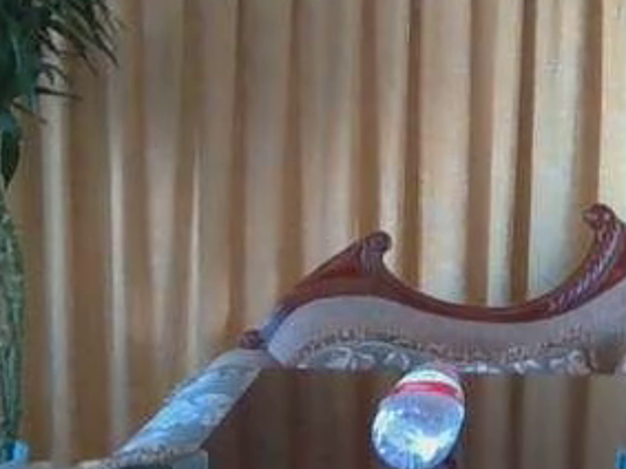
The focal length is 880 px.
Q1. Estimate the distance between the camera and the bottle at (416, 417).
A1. 69 cm

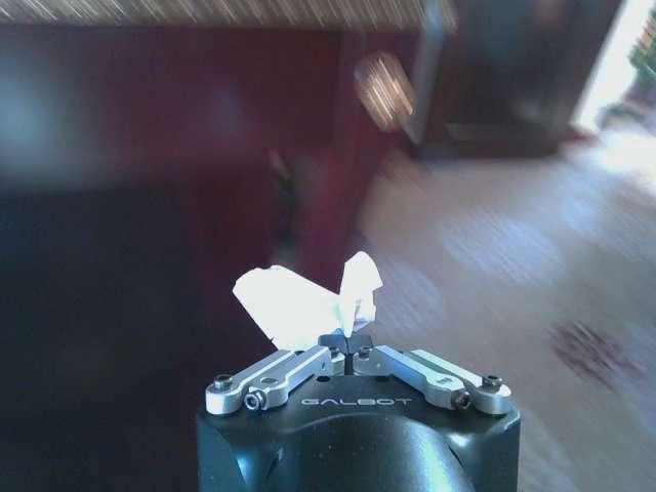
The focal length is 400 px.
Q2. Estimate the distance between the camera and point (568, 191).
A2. 186 cm

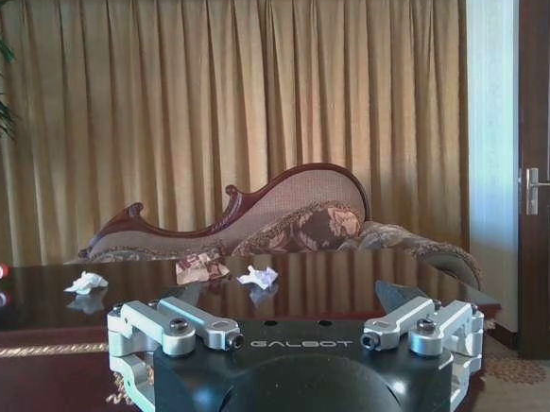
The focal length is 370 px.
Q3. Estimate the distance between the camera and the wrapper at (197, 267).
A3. 82 cm

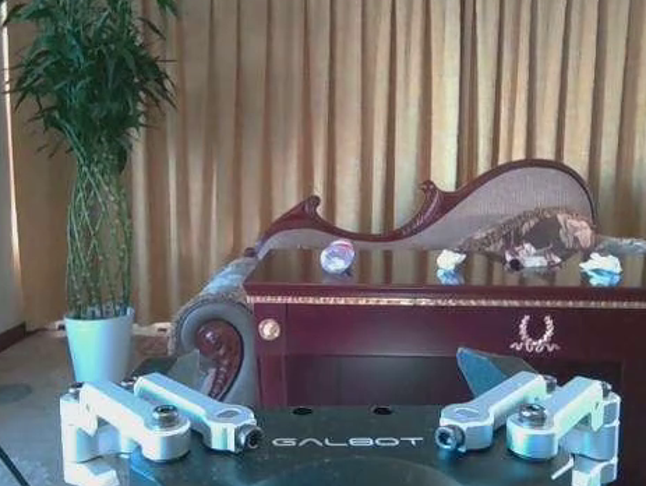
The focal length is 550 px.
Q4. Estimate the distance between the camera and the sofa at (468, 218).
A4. 267 cm

